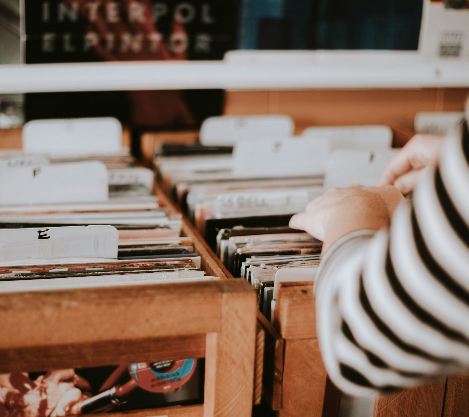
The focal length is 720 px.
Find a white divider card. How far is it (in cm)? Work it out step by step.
Pixel: (73, 137)
Endpoints: (22, 137), (121, 136)
Span in pixels = √((121 − 22)² + (137 − 136)²) = 99 px
Actual span ≈ 15.0 cm
Depth = focal length × actual span / span in pixels = 720 × 15.0 / 99 = 109.1 cm
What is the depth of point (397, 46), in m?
1.22
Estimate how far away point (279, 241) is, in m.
0.77
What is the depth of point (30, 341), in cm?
57.1
